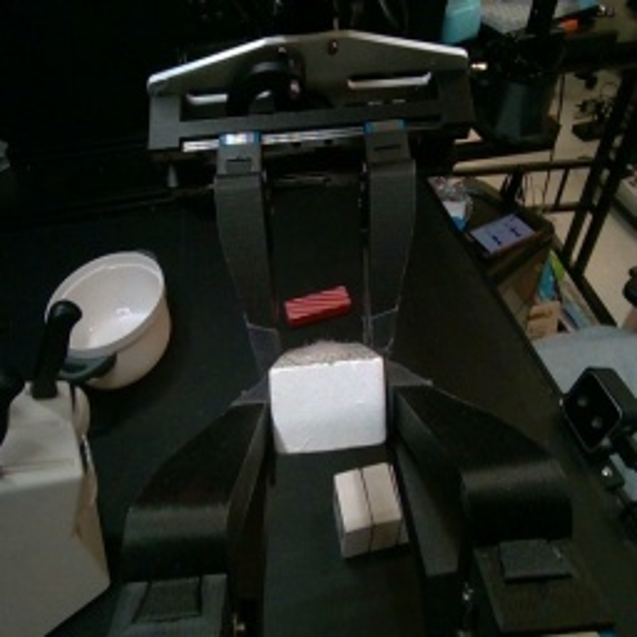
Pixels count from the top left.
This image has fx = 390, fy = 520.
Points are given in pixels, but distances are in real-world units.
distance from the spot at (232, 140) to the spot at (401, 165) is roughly 7 centimetres
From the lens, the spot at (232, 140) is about 16 centimetres away.
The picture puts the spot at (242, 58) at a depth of 16 centimetres.
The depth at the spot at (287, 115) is 17 centimetres.
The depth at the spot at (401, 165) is 16 centimetres.
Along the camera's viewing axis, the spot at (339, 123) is 17 centimetres out.
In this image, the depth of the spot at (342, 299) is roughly 47 centimetres.
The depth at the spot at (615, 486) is 34 centimetres.
